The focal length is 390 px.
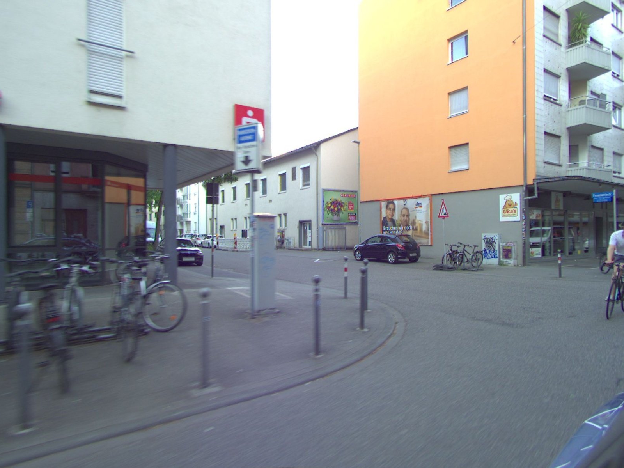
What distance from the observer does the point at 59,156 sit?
28.2 feet

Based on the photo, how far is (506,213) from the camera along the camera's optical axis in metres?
18.6

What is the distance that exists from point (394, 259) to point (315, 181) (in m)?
14.6

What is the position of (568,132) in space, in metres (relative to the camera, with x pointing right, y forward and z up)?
(12.15, 19.24, 4.64)

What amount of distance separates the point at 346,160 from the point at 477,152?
14637 mm

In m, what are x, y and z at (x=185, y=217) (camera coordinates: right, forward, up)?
(-20.04, 59.91, 2.50)

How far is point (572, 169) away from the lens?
63.1 feet

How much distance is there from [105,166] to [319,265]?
1047cm

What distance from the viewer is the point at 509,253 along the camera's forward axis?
1817 cm

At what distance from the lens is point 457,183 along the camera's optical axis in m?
20.4

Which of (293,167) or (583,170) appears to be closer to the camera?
(583,170)

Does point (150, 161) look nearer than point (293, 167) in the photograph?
Yes

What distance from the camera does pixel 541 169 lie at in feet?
57.8

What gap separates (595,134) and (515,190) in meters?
6.80

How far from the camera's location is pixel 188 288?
8.78 m

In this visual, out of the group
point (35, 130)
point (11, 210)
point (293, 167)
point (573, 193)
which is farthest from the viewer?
point (293, 167)

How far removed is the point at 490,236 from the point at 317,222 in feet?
50.6

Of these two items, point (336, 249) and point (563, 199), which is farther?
point (336, 249)

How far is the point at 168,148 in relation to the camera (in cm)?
842

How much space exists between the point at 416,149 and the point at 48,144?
1867cm

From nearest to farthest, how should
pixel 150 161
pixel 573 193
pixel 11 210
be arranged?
pixel 11 210, pixel 150 161, pixel 573 193

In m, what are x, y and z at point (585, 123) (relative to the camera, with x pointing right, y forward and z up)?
(12.95, 19.28, 5.06)

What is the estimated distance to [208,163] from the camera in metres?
11.2
